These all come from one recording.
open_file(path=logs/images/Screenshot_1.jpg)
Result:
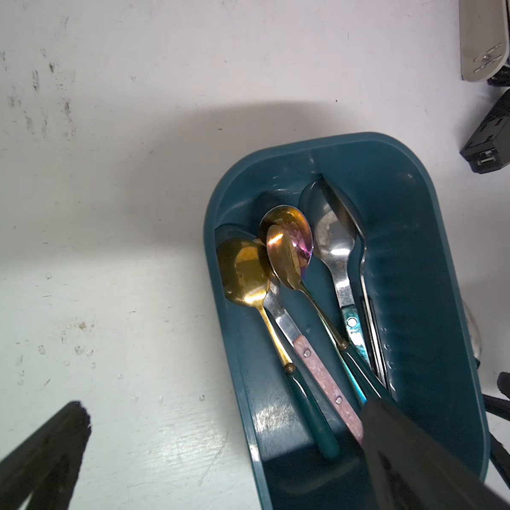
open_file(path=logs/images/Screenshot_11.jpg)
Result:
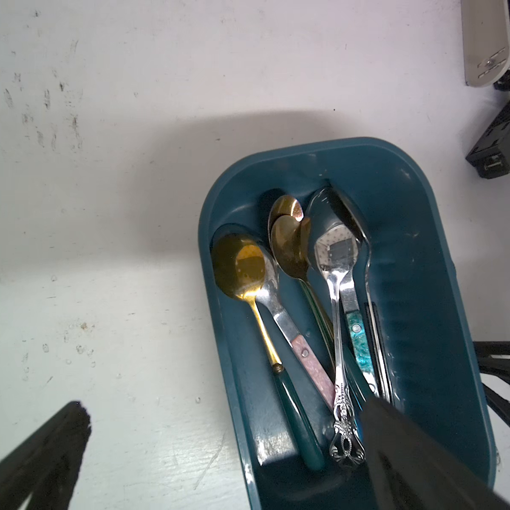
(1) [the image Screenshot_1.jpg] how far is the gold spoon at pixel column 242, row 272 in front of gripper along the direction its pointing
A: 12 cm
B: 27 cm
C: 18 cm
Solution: A
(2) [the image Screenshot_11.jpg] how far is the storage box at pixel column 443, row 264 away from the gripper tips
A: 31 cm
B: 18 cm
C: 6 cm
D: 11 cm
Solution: B
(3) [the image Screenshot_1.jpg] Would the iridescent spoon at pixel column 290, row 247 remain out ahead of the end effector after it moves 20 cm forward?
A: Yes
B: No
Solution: B
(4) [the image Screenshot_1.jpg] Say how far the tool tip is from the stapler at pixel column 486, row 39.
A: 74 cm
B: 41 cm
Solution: B
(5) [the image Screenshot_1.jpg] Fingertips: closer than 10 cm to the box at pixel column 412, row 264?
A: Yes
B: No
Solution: B
